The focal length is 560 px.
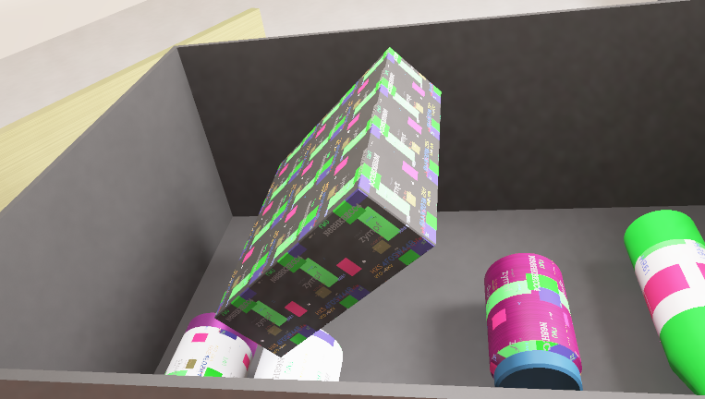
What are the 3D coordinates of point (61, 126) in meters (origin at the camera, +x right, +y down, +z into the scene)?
(-0.399, -0.100, 0.765)

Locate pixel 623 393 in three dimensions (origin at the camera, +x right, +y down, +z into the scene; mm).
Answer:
(93, 67, 192)

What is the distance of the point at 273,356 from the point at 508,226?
305mm

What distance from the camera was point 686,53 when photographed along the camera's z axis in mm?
501

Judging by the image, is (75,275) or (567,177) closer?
(75,275)

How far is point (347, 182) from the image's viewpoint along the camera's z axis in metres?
0.334

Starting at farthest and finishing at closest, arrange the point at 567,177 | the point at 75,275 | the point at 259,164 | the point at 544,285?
1. the point at 259,164
2. the point at 567,177
3. the point at 544,285
4. the point at 75,275

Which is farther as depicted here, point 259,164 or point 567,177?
point 259,164

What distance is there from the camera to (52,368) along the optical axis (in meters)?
0.381

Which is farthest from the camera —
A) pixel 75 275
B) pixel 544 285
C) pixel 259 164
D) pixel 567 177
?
pixel 259 164

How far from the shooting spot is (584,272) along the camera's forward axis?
1.756 feet

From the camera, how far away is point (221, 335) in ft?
1.484

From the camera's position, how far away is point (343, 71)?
0.556 meters

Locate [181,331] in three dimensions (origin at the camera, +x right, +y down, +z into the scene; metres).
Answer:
(-0.167, 0.129, 0.544)

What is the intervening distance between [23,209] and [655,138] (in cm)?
54.9

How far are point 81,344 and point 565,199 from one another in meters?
0.485

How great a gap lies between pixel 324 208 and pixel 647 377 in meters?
0.296

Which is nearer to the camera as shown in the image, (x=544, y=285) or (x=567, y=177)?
(x=544, y=285)

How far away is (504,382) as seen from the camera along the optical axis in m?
0.401

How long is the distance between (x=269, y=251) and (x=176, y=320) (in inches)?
8.51

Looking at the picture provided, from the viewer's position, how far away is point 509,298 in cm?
43.9

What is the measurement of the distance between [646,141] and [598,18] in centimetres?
14.1

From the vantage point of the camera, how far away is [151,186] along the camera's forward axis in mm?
511
